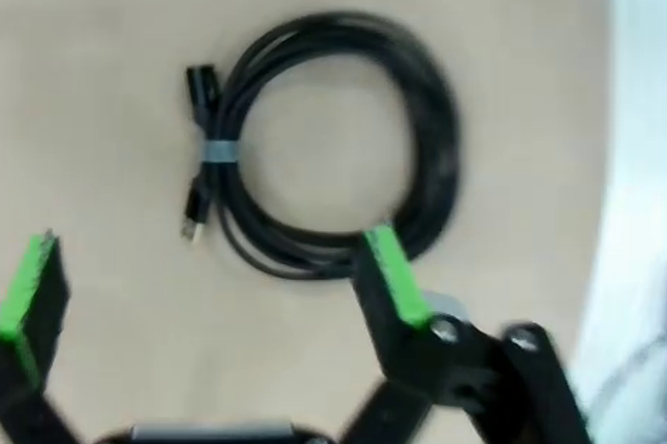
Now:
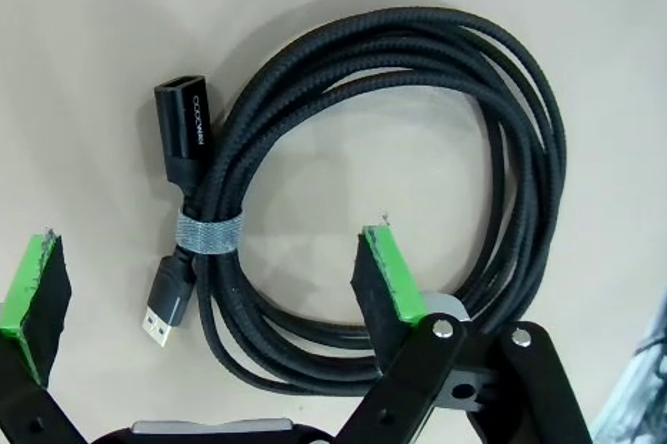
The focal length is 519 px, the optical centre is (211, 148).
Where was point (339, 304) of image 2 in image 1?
[312, 208]
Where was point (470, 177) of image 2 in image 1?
[391, 114]
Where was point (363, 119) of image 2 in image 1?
[312, 77]
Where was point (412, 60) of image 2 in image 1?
[332, 34]
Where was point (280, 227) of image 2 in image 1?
[266, 150]
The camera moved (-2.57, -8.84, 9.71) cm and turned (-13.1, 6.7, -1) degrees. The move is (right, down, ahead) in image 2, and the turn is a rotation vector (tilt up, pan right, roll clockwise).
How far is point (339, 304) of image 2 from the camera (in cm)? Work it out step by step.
Same point in image 1: (312, 208)
Lens distortion: too large to triangulate
Depth by eye ≈ 18.2 cm
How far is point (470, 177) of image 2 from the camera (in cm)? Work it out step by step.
Same point in image 1: (391, 114)
Lens distortion: too large to triangulate
Depth by eye ≈ 16.8 cm
